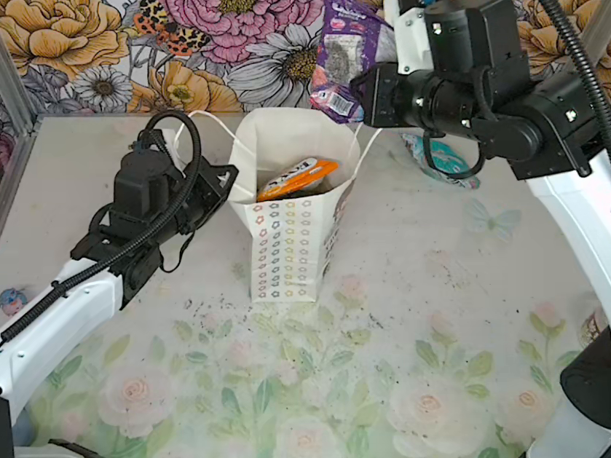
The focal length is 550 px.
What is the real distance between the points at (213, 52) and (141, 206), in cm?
59.5
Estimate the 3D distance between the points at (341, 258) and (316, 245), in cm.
18.6
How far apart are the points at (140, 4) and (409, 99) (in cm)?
69.1
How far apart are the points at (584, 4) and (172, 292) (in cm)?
94.6
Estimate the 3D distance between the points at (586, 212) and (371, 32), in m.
0.316
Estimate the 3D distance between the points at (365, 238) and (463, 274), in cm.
18.4
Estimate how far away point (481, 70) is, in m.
0.458
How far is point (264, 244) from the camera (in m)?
0.817
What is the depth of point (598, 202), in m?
0.414
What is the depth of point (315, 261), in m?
0.874
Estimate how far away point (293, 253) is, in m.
0.859
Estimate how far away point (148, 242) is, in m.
0.645
